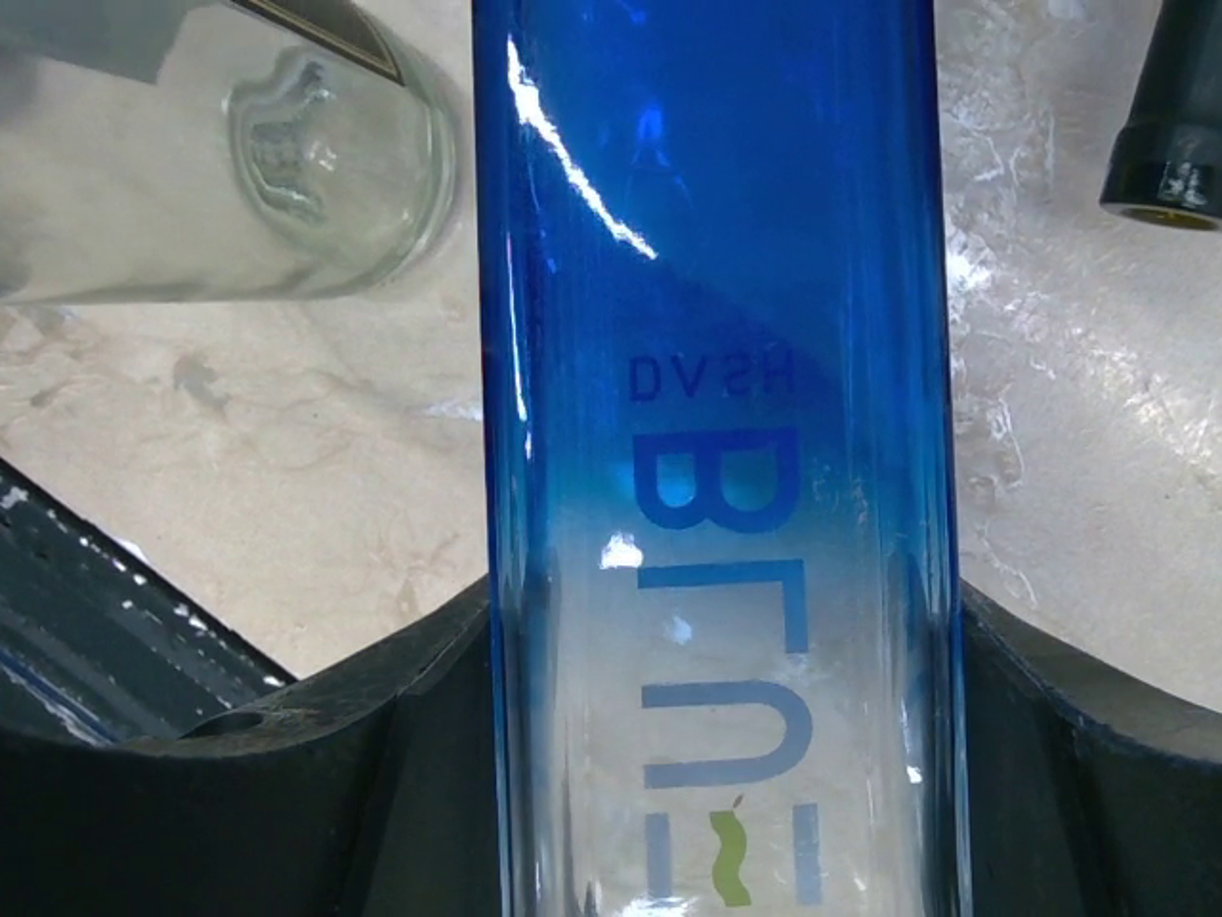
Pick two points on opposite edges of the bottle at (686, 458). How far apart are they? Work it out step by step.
Actual size ≈ 6.0 cm
Edge pixels: (486, 466), (950, 449)
Size in pixels = √((950 - 486)² + (466 - 449)²) = 464 px
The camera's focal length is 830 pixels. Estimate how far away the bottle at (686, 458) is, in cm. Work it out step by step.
Distance = focal length · actual size / size in pixels = 830 · 6.0 / 464 = 10.7 cm
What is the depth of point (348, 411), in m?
0.27
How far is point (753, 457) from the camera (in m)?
0.10
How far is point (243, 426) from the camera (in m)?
0.27
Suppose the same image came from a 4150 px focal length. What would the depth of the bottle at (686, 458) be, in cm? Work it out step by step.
Distance = focal length · actual size / size in pixels = 4150 · 6.0 / 464 = 53.7 cm
